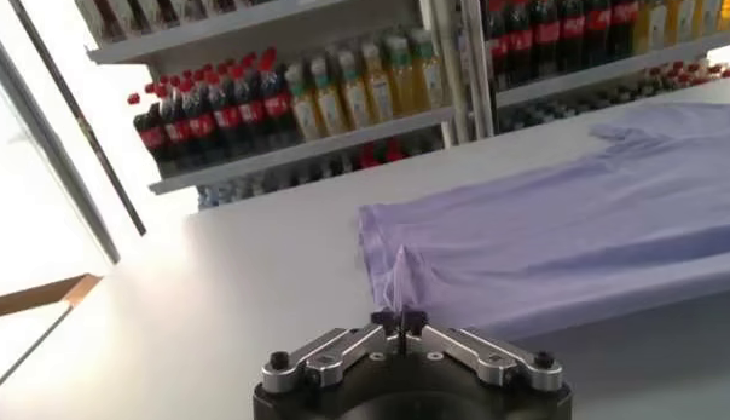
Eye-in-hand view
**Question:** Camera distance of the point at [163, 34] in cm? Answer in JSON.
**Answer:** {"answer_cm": 100.9}

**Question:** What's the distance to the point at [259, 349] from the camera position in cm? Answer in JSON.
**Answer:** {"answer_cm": 32.6}

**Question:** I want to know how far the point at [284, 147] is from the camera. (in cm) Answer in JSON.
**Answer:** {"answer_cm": 113.2}

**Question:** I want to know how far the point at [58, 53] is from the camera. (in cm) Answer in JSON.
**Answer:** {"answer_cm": 156.6}

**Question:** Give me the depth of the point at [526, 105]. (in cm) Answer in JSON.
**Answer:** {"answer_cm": 133.4}

